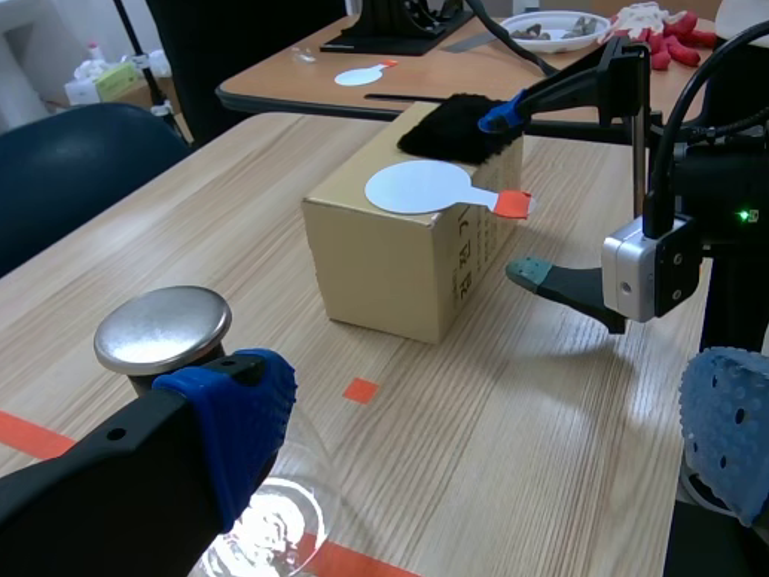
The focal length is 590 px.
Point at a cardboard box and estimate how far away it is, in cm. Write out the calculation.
Location: (396, 272)
Opposite edges: (345, 162), (456, 315)
Apparent size = √((456 − 345)² + (315 − 162)²) = 189 px
Physical size ≈ 13.1 cm
Distance = focal length × physical size / apparent size = 590 × 13.1 / 189 = 40.9 cm
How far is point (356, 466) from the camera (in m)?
0.347
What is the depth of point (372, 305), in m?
0.416
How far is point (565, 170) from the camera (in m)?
0.582
